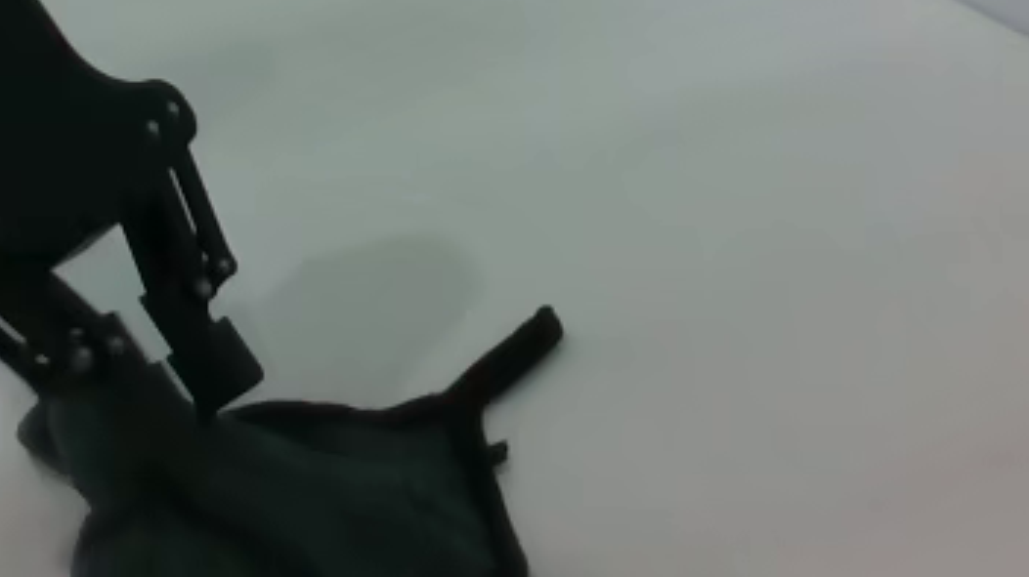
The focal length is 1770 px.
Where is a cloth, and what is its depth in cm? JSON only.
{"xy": [344, 525], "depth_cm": 40.7}
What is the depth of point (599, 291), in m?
0.522
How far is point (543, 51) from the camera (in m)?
0.661
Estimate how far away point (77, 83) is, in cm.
38.6
